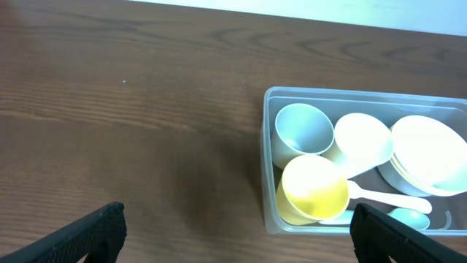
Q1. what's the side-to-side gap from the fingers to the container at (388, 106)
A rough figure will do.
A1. About 22 centimeters right.

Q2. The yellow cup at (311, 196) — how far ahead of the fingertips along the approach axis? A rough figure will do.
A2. The yellow cup at (311, 196): 18 centimeters.

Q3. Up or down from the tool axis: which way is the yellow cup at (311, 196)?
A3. You'd move down.

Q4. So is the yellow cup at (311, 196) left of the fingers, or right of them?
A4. Should be right.

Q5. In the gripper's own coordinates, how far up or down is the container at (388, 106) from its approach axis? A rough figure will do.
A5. Shift 4 centimeters down.

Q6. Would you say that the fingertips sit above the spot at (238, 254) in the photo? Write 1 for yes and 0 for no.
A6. 1.

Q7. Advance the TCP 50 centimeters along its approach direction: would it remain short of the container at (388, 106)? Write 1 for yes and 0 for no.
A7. 0

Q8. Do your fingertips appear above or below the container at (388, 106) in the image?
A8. In the image, the fingertips are below the container at (388, 106).

